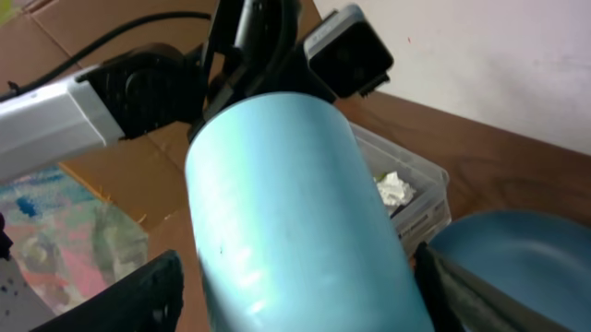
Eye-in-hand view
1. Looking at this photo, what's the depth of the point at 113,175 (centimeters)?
86.3 centimeters.
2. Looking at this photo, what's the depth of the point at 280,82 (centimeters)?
20.1 centimeters.
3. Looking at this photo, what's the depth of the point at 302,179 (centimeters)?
8.4 centimeters.
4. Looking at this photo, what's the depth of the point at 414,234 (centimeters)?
41.2 centimeters.
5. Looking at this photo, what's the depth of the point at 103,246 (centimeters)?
93.7 centimeters.
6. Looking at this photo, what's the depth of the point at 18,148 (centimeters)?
21.5 centimeters.
